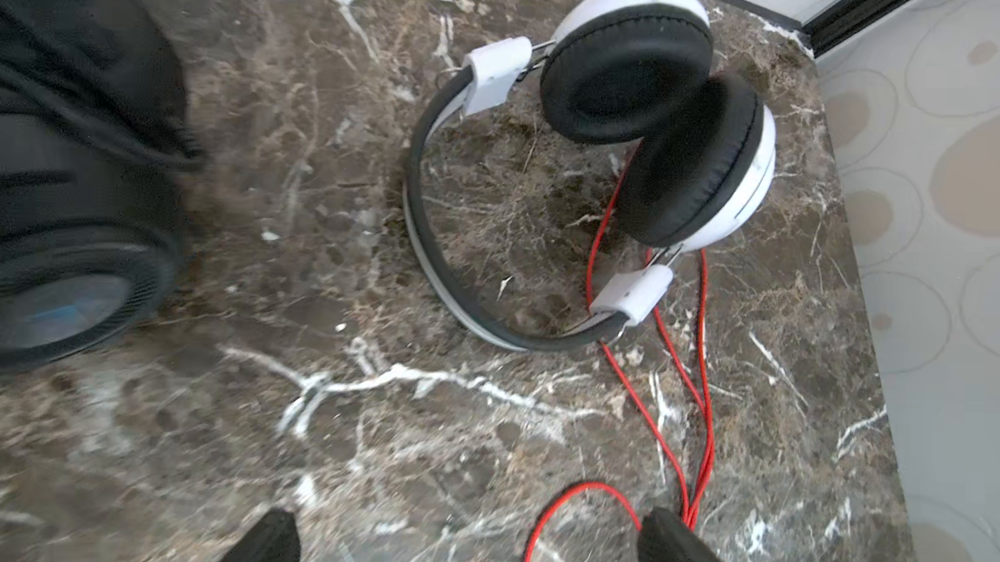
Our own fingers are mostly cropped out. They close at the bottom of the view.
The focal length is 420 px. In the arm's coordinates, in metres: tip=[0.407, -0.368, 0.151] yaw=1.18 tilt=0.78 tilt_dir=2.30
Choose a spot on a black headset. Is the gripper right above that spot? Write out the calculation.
Black headset: pixel (629, 85)
Going straight down, the gripper lands at: (357, 460)
Error right in the image ≈ 0.139 m
Error up in the image ≈ 0.202 m
Image right, in the arm's axes = (cos(yaw), sin(yaw)) = (cos(1.18), sin(1.18)) = (0.381, 0.925)
Image up, in the arm's axes = (-sin(yaw), cos(yaw)) = (-0.925, 0.381)
Move = error right * image right + error up * image up = 0.139 * (0.381, 0.925) + 0.202 * (-0.925, 0.381) = (-0.134, 0.206) m
New position = tip + move = (0.407, -0.368) + (-0.134, 0.206) = (0.273, -0.162) m
Distance to move = sqrt((-0.134)^2 + 0.206^2) = 0.246 m
Lined up (within 0.02 m)? 0.246 >= 0.02, so no
